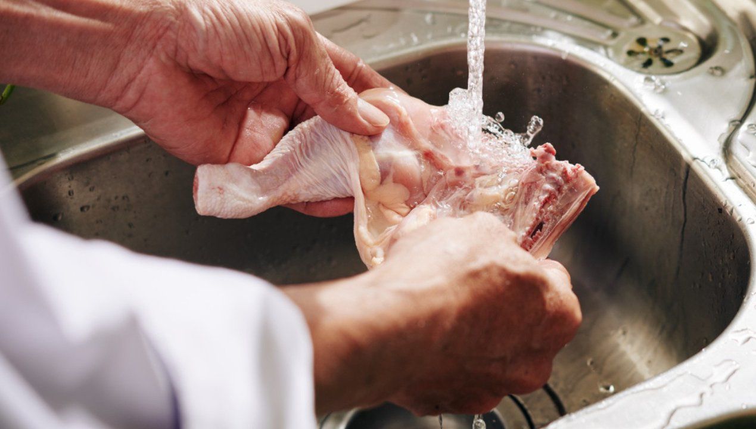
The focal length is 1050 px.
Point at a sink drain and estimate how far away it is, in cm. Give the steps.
Pixel: (656, 50)
Endpoints: (609, 48), (700, 50)
Size in pixels = √((700 - 609)² + (50 - 48)²) = 91 px
Actual size ≈ 6.9 cm
Depth = focal length · actual size / size in pixels = 1050 · 6.9 / 91 = 79.6 cm
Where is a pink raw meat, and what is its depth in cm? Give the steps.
Pixel: (403, 179)
Endpoints: (197, 170), (596, 188)
Size in pixels = √((596 - 197)² + (188 - 170)²) = 399 px
Actual size ≈ 26.6 cm
Depth = focal length · actual size / size in pixels = 1050 · 26.6 / 399 = 70.0 cm
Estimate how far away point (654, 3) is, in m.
0.834
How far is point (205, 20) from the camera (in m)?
0.666
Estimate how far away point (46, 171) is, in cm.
73.9
